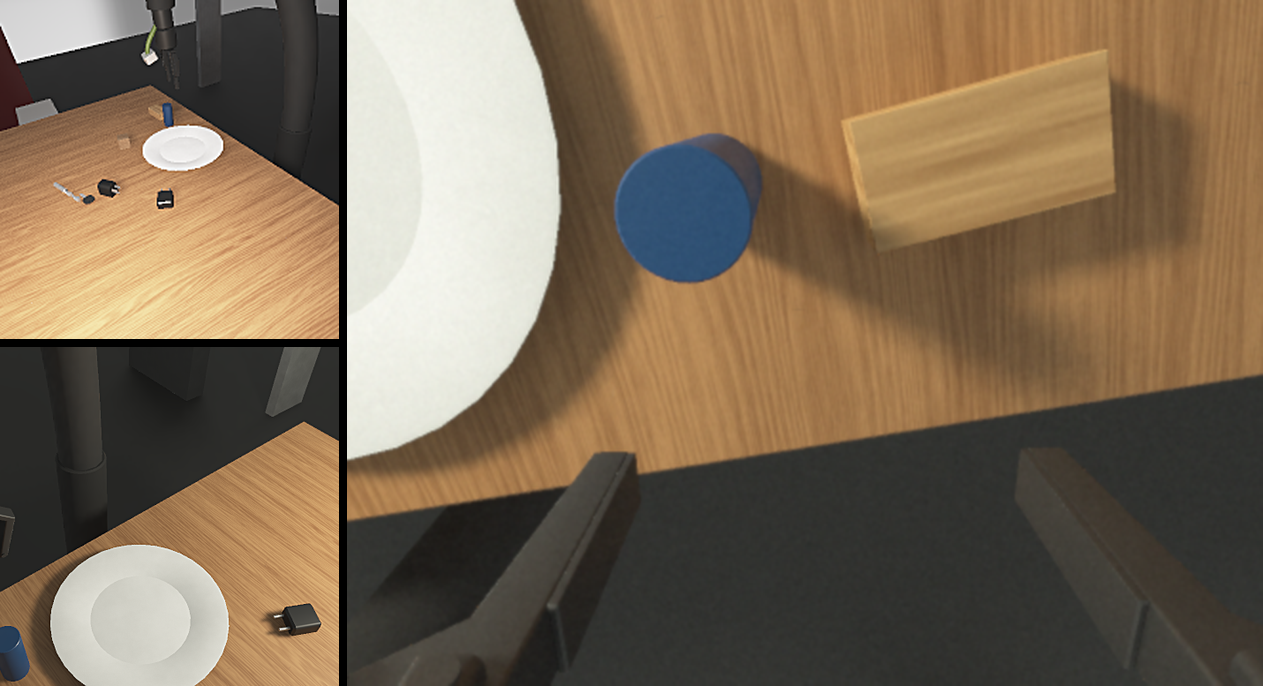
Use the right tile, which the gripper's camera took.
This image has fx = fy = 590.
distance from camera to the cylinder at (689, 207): 131 mm.
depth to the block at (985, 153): 176 mm.
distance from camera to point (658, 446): 236 mm.
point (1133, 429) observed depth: 1000 mm.
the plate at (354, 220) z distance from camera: 194 mm.
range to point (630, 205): 131 mm.
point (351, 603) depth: 1079 mm.
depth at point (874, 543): 1070 mm.
